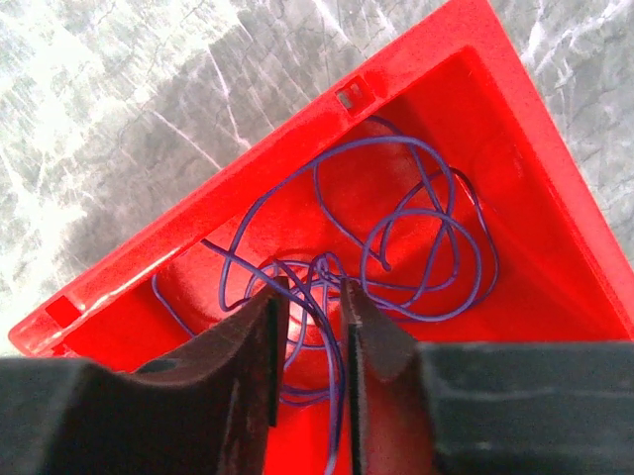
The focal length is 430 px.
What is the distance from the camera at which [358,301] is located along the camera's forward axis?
0.12m

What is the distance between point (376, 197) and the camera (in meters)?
0.18

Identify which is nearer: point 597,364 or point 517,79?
point 597,364

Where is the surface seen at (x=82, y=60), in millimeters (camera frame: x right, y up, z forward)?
(-90, 68, 166)

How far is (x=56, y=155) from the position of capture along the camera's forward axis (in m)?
0.18

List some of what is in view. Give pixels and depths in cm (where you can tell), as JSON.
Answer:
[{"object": "purple wire", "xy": [408, 237]}, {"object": "red bin", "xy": [517, 148], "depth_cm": 10.9}]

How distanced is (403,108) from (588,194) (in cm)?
8.4

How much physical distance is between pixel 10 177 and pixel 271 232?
10.9cm

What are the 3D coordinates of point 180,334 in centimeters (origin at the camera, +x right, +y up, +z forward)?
(-6.1, -4.4, 19.6)

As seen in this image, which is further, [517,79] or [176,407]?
[517,79]

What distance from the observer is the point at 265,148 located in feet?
0.33

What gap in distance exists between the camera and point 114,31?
16.4cm

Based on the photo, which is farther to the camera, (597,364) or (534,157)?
(534,157)

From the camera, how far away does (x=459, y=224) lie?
18.1cm

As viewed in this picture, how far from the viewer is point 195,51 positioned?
0.544 ft

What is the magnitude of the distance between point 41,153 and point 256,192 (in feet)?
0.41

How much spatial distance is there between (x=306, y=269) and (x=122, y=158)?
3.48 inches

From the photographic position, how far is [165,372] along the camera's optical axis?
70mm
